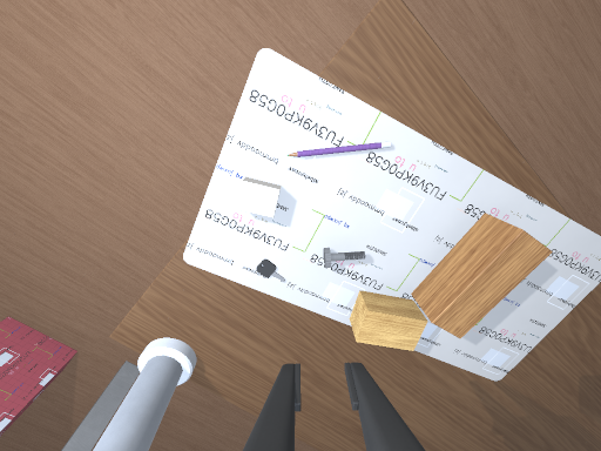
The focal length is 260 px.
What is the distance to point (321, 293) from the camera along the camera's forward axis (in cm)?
41.2

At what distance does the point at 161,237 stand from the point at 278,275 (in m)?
0.96

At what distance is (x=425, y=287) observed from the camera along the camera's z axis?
397mm

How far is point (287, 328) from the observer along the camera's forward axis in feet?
1.44

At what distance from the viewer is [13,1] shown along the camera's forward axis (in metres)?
0.85

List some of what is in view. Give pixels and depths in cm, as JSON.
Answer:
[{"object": "bolt", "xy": [340, 256], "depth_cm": 36.8}, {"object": "pen", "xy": [342, 149], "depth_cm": 32.8}, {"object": "block", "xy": [258, 197], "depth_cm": 32.8}, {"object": "key", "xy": [269, 270], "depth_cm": 39.2}]

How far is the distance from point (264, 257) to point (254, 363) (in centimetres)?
21.6

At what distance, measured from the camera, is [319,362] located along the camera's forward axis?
46.8 cm

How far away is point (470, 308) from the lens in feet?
1.14

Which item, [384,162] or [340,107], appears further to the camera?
[384,162]

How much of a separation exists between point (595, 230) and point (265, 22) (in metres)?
1.69

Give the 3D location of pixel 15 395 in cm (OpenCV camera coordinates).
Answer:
(-121.2, 72.2, 110.2)

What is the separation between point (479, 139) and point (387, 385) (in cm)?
45.2

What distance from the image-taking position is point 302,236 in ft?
1.24

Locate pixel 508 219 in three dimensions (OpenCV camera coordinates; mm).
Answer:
(303, -9, 376)

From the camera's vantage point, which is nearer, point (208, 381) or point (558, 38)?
point (208, 381)

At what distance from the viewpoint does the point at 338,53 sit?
0.984 ft

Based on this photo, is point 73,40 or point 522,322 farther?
point 73,40
